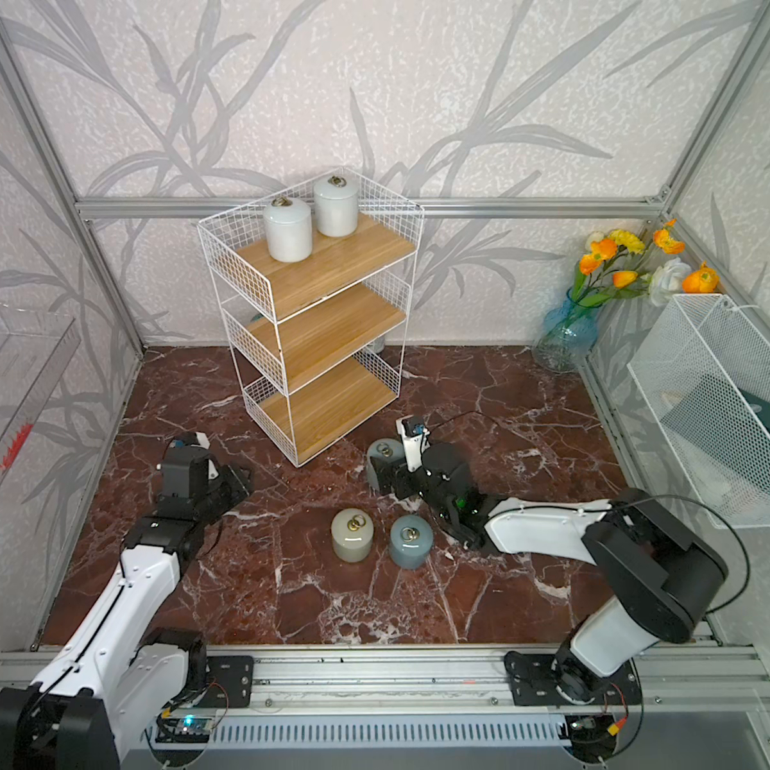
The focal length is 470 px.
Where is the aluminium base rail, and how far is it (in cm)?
(291, 684), 76.3 cm
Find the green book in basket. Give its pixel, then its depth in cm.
(749, 421), 64.0 cm
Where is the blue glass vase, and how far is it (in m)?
(568, 337), 1.111 m
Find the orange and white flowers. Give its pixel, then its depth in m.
(668, 277), 0.858 m
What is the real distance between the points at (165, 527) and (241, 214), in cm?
49.8
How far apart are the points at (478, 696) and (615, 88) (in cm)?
104.1
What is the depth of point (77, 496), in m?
1.007
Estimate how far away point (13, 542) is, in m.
0.815
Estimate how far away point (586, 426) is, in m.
1.079
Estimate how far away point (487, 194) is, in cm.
96.9
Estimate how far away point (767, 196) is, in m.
0.758
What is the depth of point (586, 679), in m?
0.652
